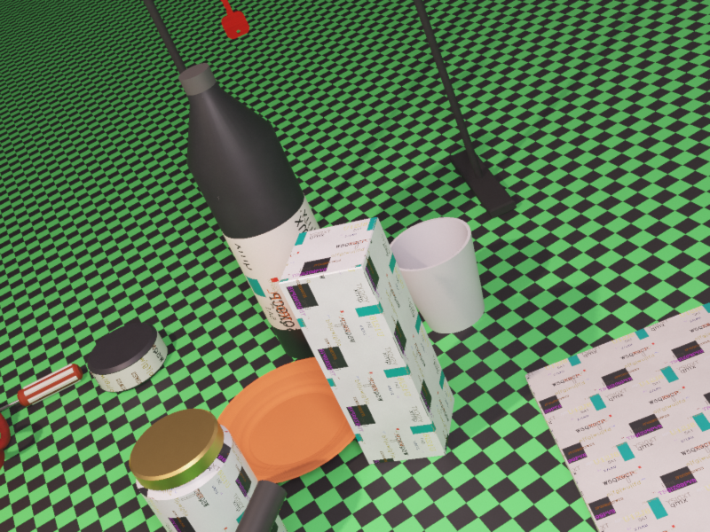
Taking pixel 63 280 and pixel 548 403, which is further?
pixel 63 280

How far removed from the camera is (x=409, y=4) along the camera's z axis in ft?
5.89

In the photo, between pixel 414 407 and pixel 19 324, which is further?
pixel 19 324

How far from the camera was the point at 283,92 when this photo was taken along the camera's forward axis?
1675mm

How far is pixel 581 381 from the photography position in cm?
85.8

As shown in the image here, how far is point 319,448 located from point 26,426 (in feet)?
1.30

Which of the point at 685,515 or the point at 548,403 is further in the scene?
the point at 548,403

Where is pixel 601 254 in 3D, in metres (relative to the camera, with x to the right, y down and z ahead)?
(0.243, -0.011, 1.012)

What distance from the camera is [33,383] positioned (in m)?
1.17

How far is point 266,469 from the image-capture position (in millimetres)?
921

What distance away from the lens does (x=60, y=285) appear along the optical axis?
4.586 feet

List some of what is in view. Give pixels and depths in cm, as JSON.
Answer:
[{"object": "plate", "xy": [287, 422], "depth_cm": 97.2}, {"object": "box", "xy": [369, 340], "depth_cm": 80.4}]

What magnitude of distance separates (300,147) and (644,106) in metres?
0.50

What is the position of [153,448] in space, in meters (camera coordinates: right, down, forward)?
(-0.154, 0.139, 0.781)

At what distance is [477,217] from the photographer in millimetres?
1151

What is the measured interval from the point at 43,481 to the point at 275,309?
297 mm

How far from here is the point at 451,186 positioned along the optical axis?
1.23 m

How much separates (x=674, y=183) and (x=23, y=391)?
0.75 m
